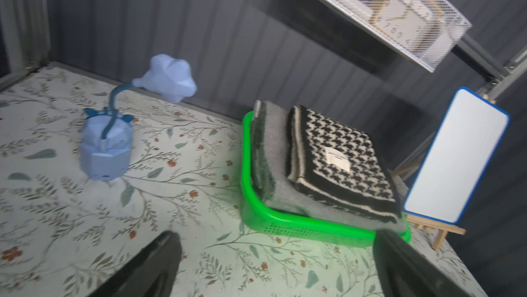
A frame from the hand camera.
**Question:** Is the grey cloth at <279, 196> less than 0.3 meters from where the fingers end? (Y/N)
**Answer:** Y

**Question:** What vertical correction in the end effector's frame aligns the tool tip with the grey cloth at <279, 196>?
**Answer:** 13.8 centimeters down

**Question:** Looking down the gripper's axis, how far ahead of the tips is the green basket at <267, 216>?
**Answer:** 14.0 centimeters

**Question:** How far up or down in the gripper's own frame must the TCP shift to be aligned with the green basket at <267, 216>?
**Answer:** 15.2 centimeters down

